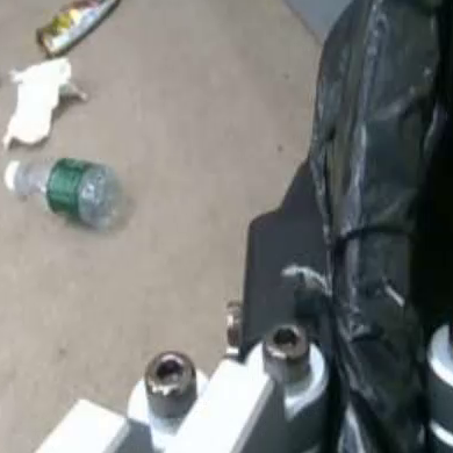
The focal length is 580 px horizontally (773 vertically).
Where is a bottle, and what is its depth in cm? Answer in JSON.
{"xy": [81, 191], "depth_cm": 70.2}
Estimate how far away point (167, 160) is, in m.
0.802
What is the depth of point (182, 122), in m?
0.856
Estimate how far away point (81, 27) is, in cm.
105.4
